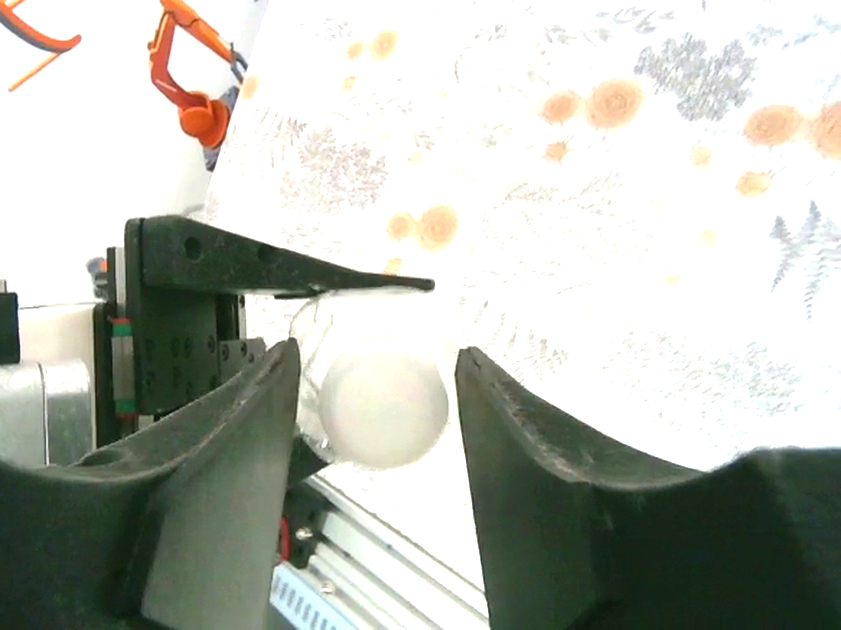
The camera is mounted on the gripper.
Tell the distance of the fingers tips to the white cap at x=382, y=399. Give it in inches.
approx 0.6 inches

